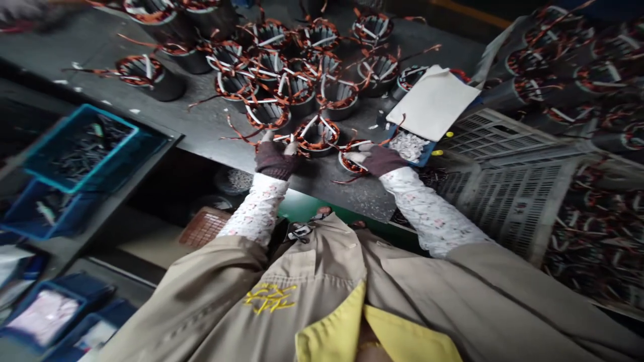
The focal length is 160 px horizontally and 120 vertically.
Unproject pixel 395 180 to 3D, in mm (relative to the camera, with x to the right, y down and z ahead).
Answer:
(149, -3, 311)

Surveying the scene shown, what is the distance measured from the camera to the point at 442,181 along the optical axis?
1070 millimetres

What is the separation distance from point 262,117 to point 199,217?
0.705 m

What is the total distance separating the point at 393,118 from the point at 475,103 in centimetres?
39.6

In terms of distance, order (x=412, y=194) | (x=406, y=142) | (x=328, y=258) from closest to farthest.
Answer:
1. (x=328, y=258)
2. (x=412, y=194)
3. (x=406, y=142)

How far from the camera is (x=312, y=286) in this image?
18.5 centimetres

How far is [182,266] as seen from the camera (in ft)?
0.670

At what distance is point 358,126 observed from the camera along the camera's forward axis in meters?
0.556

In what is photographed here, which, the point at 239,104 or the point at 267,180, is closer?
the point at 267,180

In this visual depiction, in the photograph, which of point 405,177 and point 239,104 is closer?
point 405,177

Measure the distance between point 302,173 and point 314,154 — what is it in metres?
0.092

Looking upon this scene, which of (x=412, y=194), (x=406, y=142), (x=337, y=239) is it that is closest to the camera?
(x=412, y=194)

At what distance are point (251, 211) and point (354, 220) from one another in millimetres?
1042

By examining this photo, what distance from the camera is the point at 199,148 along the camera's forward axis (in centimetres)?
52.9

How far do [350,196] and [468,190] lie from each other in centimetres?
80.0

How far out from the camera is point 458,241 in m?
0.254

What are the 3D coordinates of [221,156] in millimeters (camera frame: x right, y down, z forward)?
(-329, -114, 529)

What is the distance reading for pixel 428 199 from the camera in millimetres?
289

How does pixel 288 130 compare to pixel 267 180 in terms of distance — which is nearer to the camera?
pixel 267 180

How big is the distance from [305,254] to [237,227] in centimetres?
13.7

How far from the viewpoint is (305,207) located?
1.370 meters

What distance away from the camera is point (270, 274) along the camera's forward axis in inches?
8.27

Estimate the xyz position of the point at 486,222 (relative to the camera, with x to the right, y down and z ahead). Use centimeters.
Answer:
(77.6, 25.2, 73.1)
